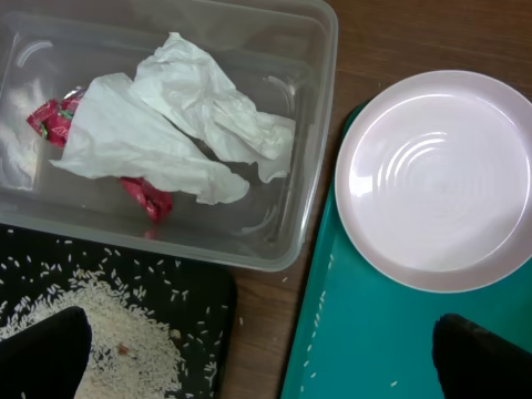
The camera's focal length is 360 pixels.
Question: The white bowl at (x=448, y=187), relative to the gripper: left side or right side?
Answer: right

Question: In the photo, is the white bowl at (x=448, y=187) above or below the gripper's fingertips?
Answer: above

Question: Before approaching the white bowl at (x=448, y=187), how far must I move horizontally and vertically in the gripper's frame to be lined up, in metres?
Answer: right: 0.166, down: 0.059

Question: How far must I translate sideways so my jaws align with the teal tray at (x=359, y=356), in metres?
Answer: right: 0.086

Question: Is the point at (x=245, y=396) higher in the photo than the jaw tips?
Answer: no

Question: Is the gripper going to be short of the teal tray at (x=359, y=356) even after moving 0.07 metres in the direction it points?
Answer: yes

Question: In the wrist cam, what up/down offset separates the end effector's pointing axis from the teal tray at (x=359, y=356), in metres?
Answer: down: 0.194

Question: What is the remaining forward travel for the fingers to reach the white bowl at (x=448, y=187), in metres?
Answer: 0.224

